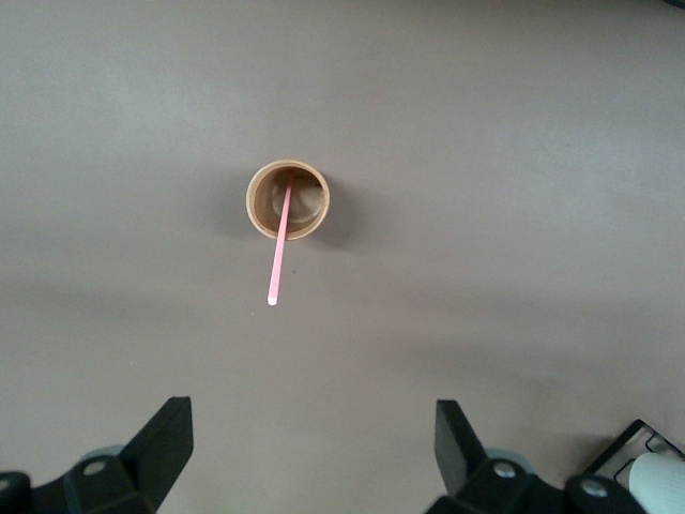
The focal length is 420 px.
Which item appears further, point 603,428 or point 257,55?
point 603,428

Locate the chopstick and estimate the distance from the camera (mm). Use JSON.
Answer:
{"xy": [277, 258], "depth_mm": 381}

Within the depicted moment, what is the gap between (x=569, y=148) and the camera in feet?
1.73

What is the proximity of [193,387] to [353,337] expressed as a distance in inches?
9.34

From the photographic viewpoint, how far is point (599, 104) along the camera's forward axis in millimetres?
517

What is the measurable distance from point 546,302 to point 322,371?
0.32 m

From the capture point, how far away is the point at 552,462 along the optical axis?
0.60m

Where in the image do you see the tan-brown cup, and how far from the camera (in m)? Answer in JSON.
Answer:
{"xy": [307, 205], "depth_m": 0.529}

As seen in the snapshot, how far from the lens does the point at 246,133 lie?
52.0cm

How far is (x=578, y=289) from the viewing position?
1.835 feet

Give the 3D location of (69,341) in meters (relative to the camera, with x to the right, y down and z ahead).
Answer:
(-0.382, 0.114, 0.567)

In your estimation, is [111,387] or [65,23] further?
[111,387]

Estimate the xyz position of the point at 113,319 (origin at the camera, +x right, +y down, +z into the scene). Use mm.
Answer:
(-316, 83, 563)

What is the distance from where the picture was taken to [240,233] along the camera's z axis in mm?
543

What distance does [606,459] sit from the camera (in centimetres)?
59.6

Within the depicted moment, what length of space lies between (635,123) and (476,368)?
37.9 centimetres

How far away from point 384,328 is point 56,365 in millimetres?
462

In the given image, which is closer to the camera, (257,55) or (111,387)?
(257,55)

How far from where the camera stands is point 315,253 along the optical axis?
1.799ft
